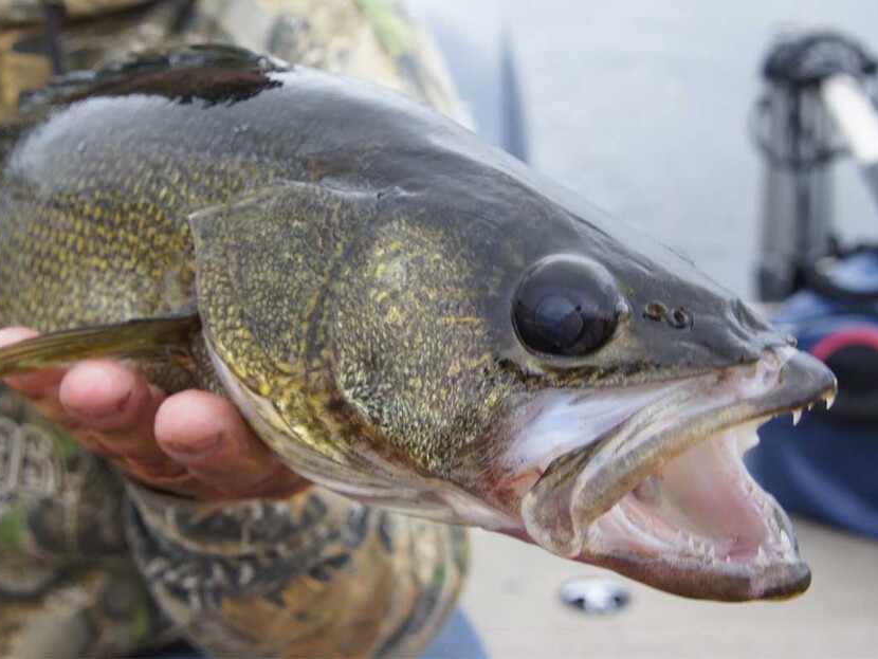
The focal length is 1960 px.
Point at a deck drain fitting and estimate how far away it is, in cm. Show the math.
Position in the image: (596, 596)
Endpoints: (561, 593), (629, 598)
Size in pixels = sqrt((629 - 561)^2 + (598 - 593)^2) = 68 px
Physical size ≈ 5.5 cm
Depth = focal length * physical size / size in pixels = 1960 * 5.5 / 68 = 158.5 cm
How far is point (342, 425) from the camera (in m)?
0.701
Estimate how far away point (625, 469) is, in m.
0.634
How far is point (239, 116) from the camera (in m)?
0.757
